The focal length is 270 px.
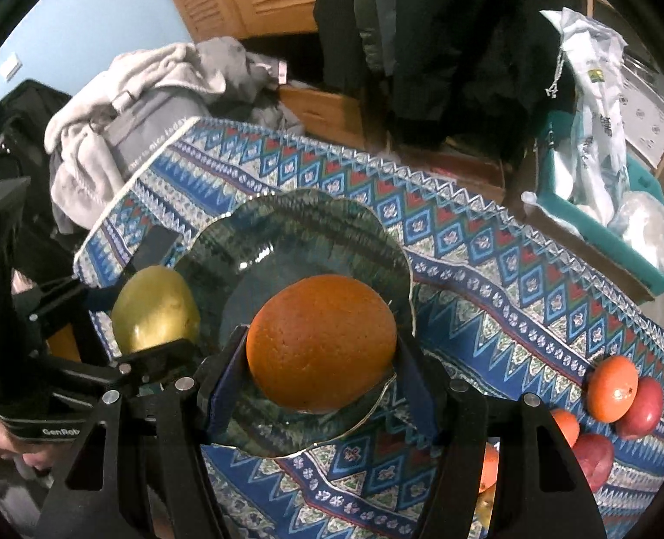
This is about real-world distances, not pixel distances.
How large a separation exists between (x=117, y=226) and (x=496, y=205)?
564 mm

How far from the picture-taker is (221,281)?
0.267m

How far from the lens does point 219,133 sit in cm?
38.2

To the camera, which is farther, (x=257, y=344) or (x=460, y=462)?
(x=257, y=344)

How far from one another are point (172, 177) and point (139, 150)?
0.143 meters

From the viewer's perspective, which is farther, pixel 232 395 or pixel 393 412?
pixel 393 412

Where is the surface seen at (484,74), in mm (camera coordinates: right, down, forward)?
(280, -349, 327)

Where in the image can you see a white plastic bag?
(594, 97)

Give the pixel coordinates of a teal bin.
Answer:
(615,227)

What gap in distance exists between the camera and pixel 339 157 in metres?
0.309

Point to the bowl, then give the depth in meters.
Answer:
[299,227], 0.281 meters

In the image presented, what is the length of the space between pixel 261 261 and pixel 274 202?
63mm

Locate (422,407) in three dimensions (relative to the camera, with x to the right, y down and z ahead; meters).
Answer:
(0.029, 0.043, 0.073)

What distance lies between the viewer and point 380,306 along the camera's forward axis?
106 millimetres

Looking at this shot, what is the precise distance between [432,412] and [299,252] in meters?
0.226

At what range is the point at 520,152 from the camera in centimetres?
46.5

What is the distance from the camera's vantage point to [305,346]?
0.296 ft

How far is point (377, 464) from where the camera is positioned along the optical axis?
15.7 cm

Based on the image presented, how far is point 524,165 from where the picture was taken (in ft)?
1.326

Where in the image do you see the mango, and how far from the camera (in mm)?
(156,310), 139 mm

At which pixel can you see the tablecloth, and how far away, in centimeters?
(484, 262), 20.7 centimeters

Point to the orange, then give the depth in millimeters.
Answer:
(322, 344), 91 millimeters

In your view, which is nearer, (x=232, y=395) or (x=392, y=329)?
(x=232, y=395)
